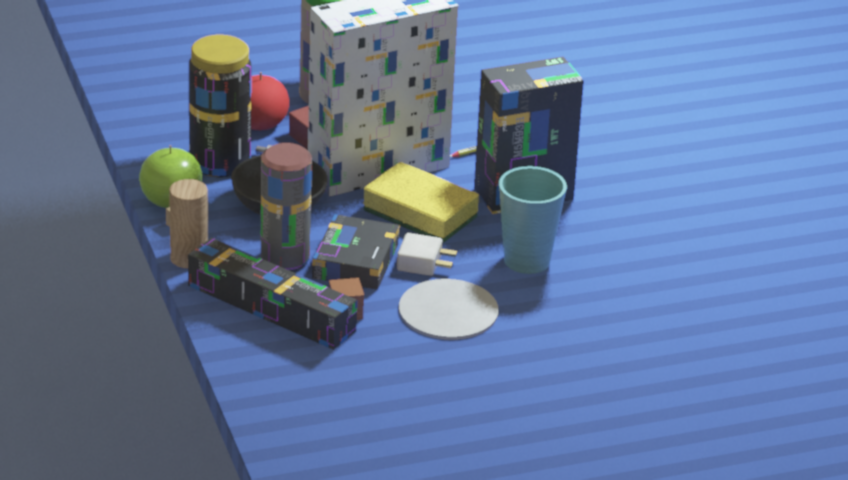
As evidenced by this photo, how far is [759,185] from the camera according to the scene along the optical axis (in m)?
3.16

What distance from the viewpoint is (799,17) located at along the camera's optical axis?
348.9cm

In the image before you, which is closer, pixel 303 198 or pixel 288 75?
pixel 303 198

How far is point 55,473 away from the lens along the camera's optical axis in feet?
12.50

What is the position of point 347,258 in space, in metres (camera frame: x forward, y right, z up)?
(2.957, -0.081, -0.020)

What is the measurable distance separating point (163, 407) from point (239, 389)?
1.16 metres

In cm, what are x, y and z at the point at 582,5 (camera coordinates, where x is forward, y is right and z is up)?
(349.2, 19.9, 29.4)

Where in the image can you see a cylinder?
[187,219]

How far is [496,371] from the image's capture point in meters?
2.85

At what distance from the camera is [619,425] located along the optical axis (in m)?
2.78

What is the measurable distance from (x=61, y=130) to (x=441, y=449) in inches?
76.76

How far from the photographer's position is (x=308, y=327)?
2.87 meters

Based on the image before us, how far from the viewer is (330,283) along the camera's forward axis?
2.91m

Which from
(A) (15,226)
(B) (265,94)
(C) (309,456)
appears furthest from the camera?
(A) (15,226)

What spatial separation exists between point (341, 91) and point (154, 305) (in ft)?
3.89

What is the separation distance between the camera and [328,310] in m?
2.85

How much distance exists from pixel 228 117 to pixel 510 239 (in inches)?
13.89

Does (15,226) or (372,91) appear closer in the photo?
(372,91)
